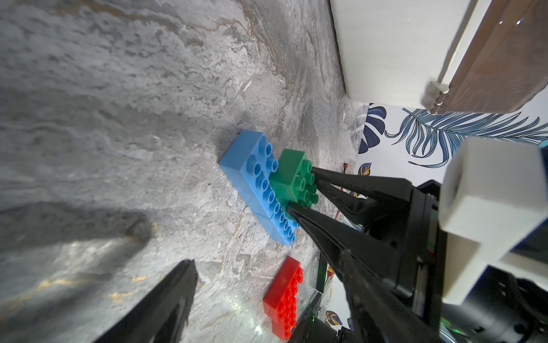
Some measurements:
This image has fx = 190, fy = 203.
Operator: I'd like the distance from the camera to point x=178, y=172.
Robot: about 10.4 centimeters
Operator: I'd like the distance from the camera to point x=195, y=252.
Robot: about 12.6 centimeters
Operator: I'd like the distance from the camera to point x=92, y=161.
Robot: about 7.3 centimeters
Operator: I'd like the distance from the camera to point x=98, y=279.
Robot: about 8.3 centimeters
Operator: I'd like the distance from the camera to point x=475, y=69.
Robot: about 20.4 centimeters
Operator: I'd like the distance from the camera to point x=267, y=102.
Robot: about 15.8 centimeters
